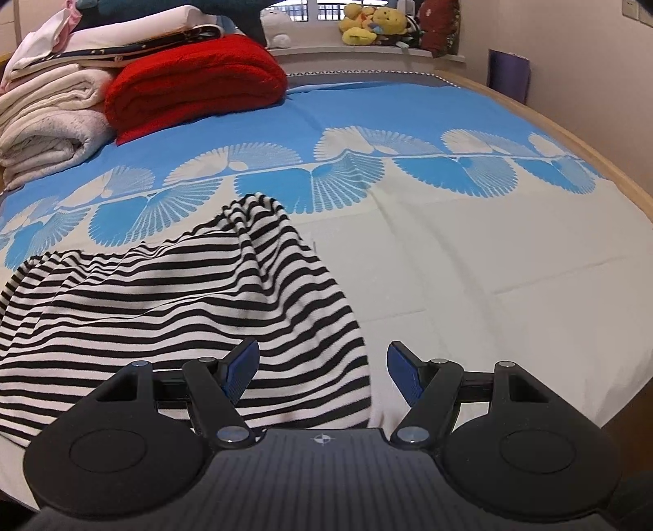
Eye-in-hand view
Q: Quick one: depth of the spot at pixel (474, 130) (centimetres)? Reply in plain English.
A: Seen from the camera, the spot at pixel (474, 130) lies at a depth of 64.8 cm.
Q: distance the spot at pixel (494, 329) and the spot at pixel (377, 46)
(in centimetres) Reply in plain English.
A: The vector from the spot at pixel (494, 329) to the spot at pixel (377, 46) has a length of 137.4 cm.
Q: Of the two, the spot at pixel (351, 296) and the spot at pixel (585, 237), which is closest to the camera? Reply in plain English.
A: Between the spot at pixel (351, 296) and the spot at pixel (585, 237), the one more in the foreground is the spot at pixel (351, 296).
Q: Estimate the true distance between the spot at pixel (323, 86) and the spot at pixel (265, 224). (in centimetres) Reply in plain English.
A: The actual distance between the spot at pixel (323, 86) and the spot at pixel (265, 224) is close to 87.8 cm.
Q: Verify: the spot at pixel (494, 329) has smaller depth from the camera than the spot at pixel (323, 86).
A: Yes.
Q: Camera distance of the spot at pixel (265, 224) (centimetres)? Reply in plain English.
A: From where the picture was taken, the spot at pixel (265, 224) is about 27.9 cm away.
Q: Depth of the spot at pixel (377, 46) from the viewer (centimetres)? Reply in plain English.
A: The spot at pixel (377, 46) lies at roughly 109.0 cm from the camera.
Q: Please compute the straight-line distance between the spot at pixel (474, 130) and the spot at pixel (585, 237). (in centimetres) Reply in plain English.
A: Going straight from the spot at pixel (474, 130) to the spot at pixel (585, 237) covers 42.5 cm.
